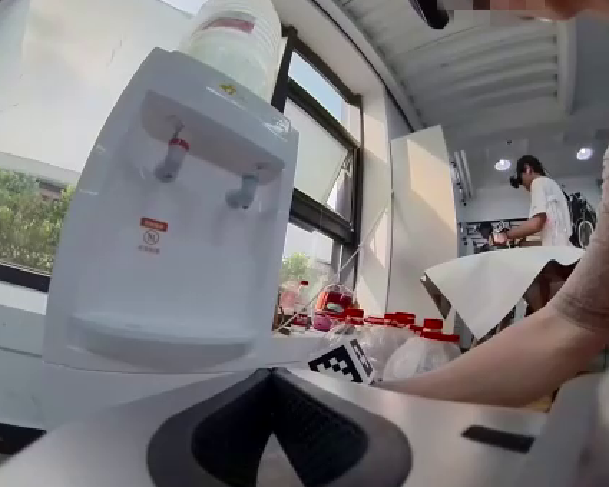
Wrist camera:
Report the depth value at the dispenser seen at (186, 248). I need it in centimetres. 26.0 cm.
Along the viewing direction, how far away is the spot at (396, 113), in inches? 78.7 in.
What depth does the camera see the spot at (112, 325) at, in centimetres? 15.5 cm.
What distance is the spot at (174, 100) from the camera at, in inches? 8.9 in.
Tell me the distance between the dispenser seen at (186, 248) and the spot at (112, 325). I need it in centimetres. 13.4 cm.
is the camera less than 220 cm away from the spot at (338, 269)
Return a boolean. True
